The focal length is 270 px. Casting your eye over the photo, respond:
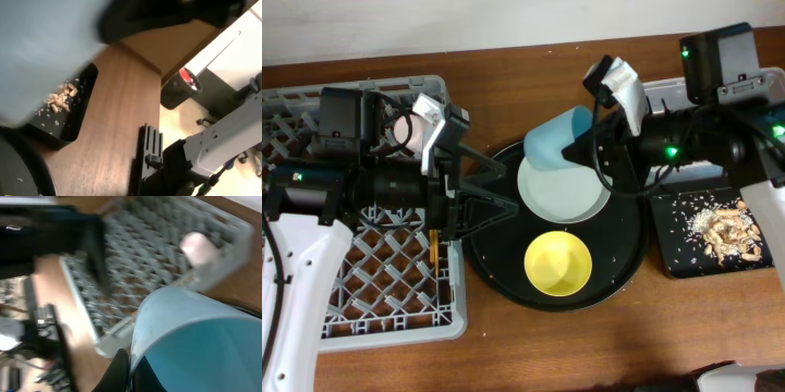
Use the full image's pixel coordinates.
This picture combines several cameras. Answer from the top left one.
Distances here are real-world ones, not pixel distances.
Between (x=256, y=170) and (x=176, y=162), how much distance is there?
2633 millimetres

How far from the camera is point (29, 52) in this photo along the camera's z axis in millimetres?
116

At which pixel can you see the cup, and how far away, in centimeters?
(13, 29), 11.3 centimeters

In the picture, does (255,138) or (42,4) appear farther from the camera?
(255,138)

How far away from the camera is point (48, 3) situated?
117 millimetres

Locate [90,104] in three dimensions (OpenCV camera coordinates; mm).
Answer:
(-98, 16, 656)

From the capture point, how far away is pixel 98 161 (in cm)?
56.3

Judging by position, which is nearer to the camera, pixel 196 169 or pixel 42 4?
pixel 42 4

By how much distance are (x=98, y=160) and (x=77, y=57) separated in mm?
463

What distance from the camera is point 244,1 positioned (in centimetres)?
16.5

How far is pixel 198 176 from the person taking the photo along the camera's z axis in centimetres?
47.5

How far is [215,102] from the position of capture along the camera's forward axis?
3.115 m

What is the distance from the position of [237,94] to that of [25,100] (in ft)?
10.353

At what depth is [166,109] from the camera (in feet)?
8.570

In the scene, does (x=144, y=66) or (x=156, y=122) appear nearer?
(x=156, y=122)

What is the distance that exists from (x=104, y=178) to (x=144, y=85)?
0.391 meters

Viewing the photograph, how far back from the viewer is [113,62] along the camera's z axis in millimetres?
840

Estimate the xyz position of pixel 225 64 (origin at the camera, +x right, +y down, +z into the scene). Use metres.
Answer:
(1.024, -0.364, 2.866)
